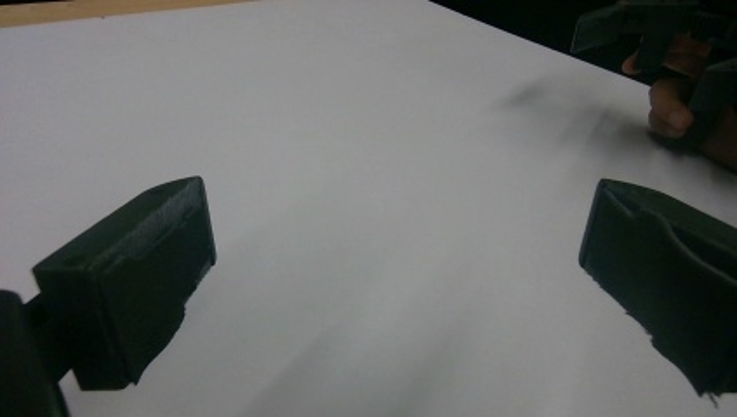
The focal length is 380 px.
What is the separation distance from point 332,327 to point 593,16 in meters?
0.29

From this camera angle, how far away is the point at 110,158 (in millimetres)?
177

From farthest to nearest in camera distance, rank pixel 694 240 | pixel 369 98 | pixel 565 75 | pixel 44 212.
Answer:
pixel 565 75 > pixel 369 98 > pixel 44 212 > pixel 694 240

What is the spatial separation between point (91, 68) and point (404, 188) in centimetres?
20.9

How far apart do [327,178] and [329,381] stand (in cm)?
10.6

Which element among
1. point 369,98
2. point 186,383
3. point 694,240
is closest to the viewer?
point 694,240

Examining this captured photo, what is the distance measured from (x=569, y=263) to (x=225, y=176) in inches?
6.89

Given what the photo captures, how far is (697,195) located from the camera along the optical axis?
27.0cm

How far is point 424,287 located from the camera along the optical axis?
0.16m

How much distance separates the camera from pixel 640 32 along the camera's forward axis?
11.03 inches

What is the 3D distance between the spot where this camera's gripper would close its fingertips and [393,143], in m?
0.13

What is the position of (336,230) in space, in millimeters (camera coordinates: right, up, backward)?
(-15, -10, -171)

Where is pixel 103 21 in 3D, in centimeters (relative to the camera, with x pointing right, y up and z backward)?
(-20.3, 14.3, -28.6)

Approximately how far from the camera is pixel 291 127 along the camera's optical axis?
8.94 inches

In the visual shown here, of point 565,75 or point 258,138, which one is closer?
point 258,138

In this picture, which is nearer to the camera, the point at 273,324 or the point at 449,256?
the point at 273,324

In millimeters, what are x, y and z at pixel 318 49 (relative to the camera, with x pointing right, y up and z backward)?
(-43, 139, -329)

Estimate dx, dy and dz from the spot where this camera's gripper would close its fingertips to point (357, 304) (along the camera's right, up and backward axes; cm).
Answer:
(-0.9, -4.1, -3.6)

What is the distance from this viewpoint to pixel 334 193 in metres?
0.19

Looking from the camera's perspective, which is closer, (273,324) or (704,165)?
(273,324)

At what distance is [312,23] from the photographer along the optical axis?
1.242ft

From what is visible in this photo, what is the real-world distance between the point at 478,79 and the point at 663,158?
166mm

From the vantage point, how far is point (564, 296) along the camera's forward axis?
169 millimetres

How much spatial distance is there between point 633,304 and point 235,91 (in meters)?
0.24

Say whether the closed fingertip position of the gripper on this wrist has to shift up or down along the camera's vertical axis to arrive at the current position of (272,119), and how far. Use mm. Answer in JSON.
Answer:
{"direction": "up", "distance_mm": 50}

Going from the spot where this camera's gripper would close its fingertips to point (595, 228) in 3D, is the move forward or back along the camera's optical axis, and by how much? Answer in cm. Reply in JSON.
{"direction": "back", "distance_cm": 2.8}

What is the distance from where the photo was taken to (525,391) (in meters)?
0.13
